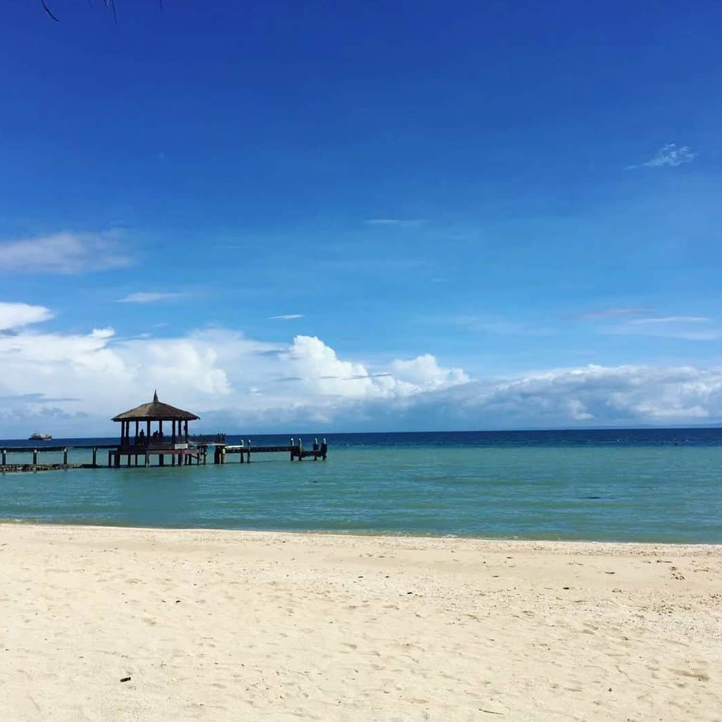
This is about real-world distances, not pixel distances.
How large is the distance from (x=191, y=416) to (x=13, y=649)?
44.7 meters

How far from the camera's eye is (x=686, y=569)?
522 inches

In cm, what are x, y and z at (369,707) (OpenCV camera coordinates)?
(7, 298, 592)

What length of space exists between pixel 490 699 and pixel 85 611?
17.9 feet

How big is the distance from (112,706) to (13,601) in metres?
4.36

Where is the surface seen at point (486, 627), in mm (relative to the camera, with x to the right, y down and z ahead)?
(1565, 3341, 8616)

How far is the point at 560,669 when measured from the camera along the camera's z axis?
276 inches

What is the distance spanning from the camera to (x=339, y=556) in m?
14.7

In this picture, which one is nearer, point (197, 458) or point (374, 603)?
point (374, 603)

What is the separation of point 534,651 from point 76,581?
719 centimetres

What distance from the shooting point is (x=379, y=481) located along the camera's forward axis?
39.4 metres

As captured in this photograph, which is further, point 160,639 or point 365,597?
point 365,597

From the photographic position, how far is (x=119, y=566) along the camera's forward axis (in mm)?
12532

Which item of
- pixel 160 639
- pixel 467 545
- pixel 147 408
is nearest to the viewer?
pixel 160 639

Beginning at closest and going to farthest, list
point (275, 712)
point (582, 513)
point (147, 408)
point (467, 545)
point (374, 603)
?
point (275, 712) → point (374, 603) → point (467, 545) → point (582, 513) → point (147, 408)

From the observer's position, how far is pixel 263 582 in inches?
452

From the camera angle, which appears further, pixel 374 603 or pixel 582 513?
pixel 582 513

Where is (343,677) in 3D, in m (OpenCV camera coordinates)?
(-0.17, 3.06, 6.65)

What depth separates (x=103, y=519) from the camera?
2438 cm

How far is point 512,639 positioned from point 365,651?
1.83m

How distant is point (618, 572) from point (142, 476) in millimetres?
38877

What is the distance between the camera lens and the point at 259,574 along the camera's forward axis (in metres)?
12.2

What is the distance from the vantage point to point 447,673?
682cm
